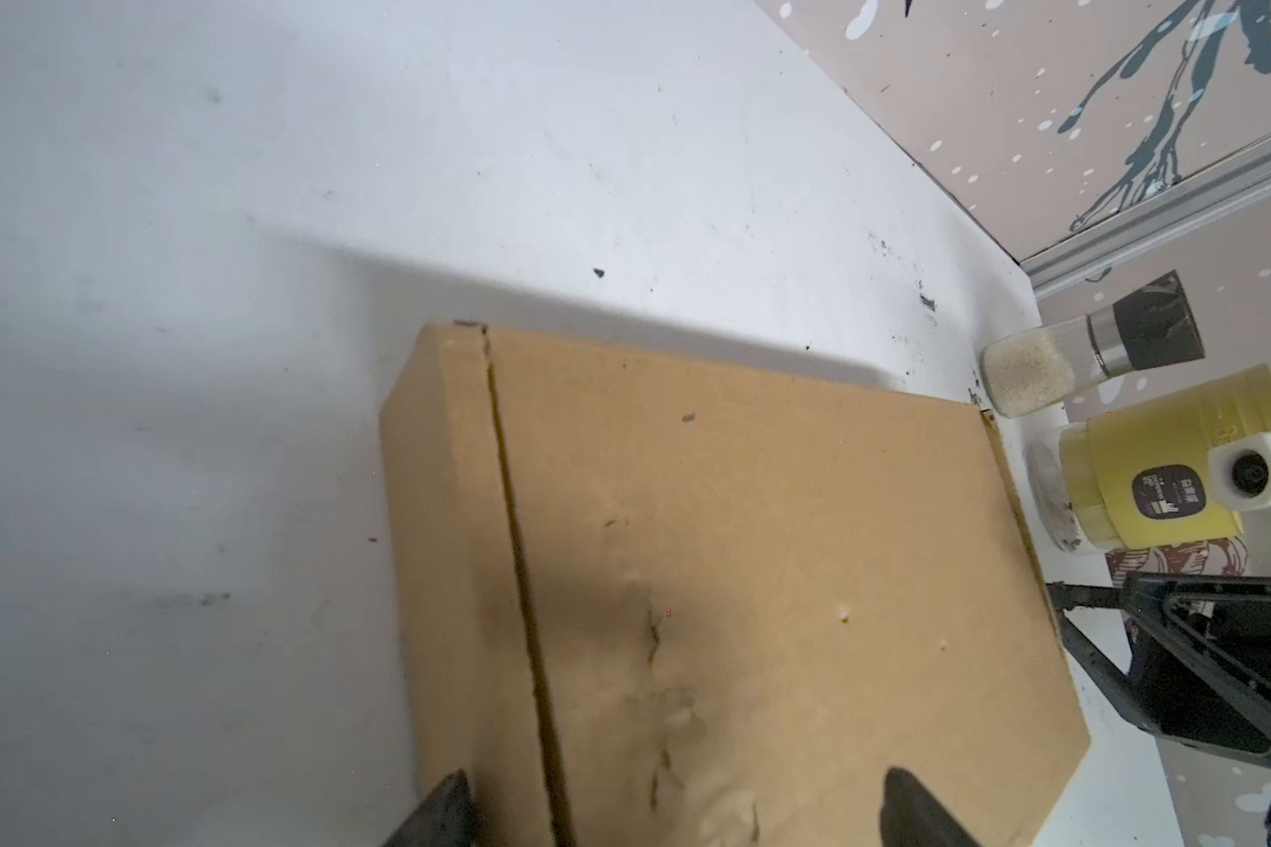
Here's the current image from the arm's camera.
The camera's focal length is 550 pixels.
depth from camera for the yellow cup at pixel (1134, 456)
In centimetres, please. I'd estimate 42 centimetres.
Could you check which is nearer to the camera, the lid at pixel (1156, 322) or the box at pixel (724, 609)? The box sits closer.
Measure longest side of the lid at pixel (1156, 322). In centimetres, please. I'd put the lid at pixel (1156, 322) at 5 centimetres.
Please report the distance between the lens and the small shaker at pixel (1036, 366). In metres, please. Depth: 0.43 metres.
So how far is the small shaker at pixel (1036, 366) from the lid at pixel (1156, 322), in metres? About 0.07 metres apart.
